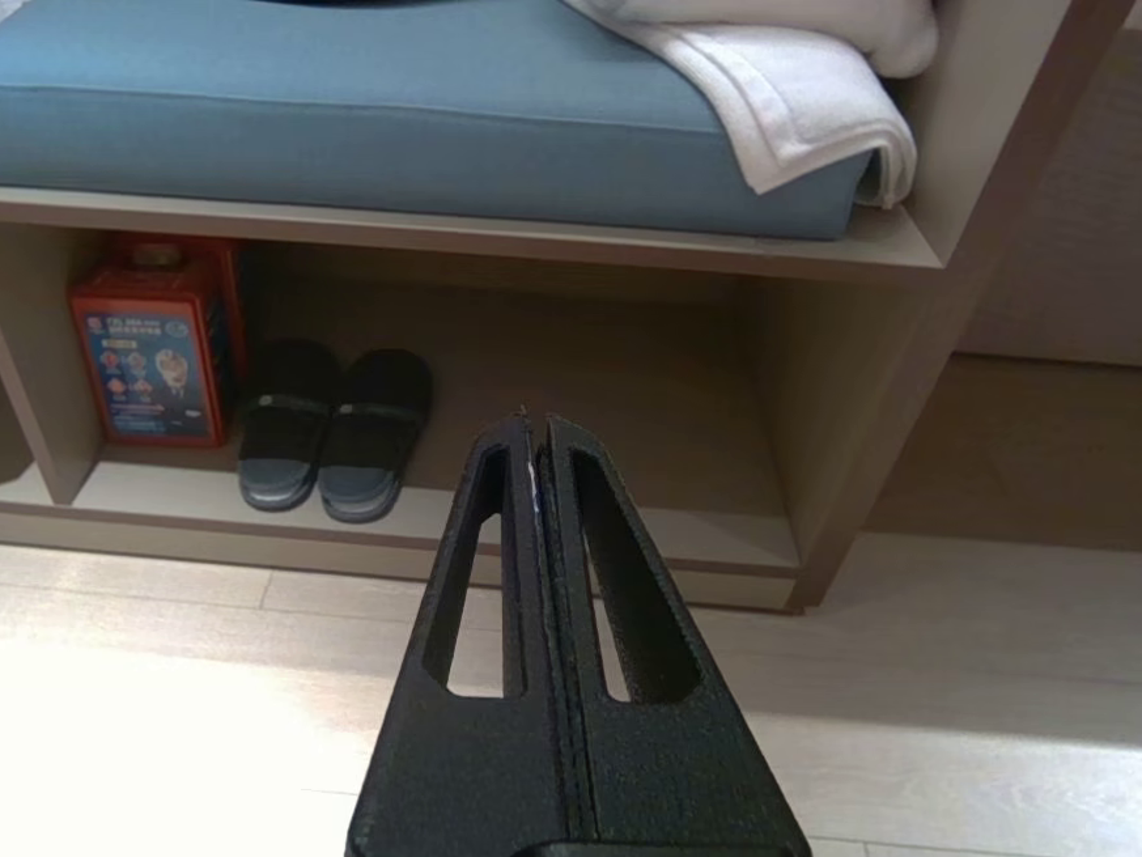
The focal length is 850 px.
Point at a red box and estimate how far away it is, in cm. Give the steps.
Pixel: (152, 318)
Edge pixels: (142, 259), (172, 444)
Apparent size = sqrt((172 - 142)**2 + (444 - 259)**2) = 187 px
Actual size ~ 20.4 cm
Depth = focal length * actual size / apparent size = 850 * 20.4 / 187 = 92.7 cm
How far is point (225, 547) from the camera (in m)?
0.94
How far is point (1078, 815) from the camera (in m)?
0.78
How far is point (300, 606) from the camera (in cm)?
91.8
